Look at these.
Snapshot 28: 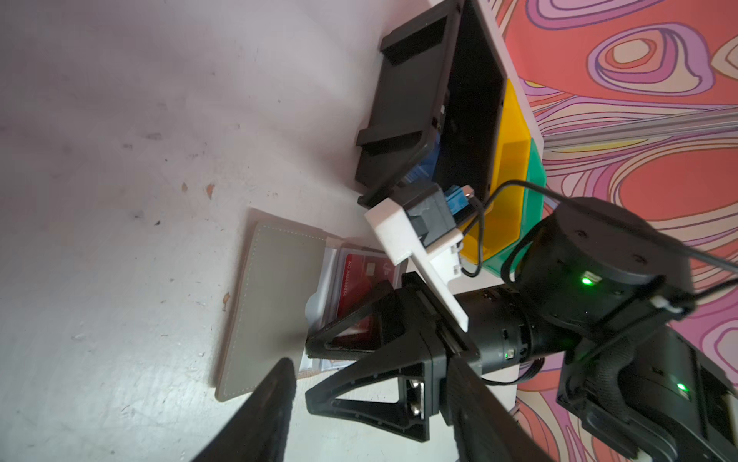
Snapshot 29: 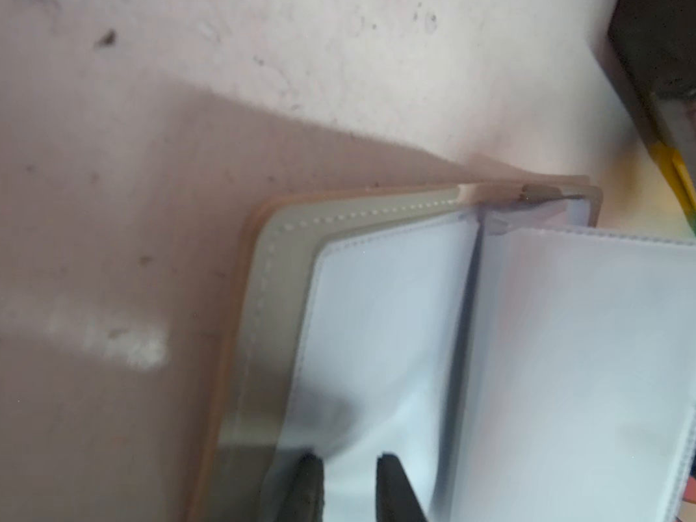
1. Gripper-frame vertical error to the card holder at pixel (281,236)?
In the gripper frame, the vertical correction needed to align with the card holder at pixel (281,236) is 0.053 metres up.
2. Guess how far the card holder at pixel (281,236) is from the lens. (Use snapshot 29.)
Along the camera's viewing axis, the card holder at pixel (281,236) is 0.076 metres out.
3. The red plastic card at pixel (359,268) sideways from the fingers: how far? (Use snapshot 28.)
The TCP must translate sideways to align with the red plastic card at pixel (359,268), by 0.008 metres left.
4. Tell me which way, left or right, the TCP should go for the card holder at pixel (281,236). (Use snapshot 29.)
To bring the tool in line with the card holder at pixel (281,236), nudge it left.
